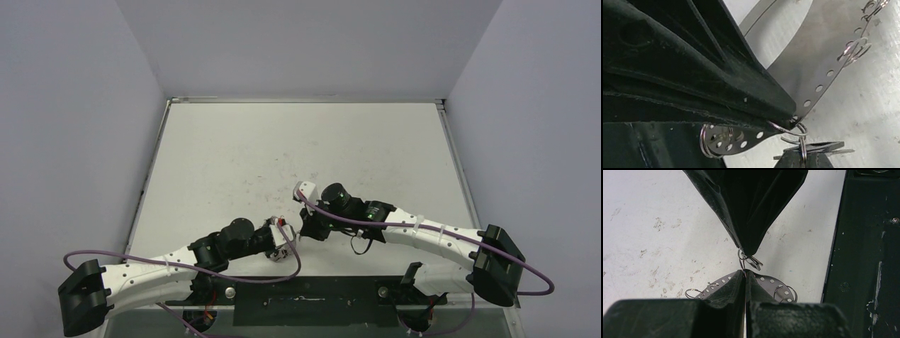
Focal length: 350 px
> Okay, the spot at <739, 124> versus the spot at <794, 121>: which one's closer to the camera?
It's the spot at <739, 124>.
> Say the depth of the spot at <812, 158>. Use cm.
Around 12.6cm.
> What depth would a depth sensor at the camera report for the spot at <891, 3> in cm?
Approximately 24.3cm.
> what is distance between the spot at <891, 3> and the spot at <739, 124>
Use cm.
They're about 16.2cm apart.
> Estimate the true distance between the spot at <794, 121> and the spot at <812, 158>. Use cm.
Just about 4.0cm.
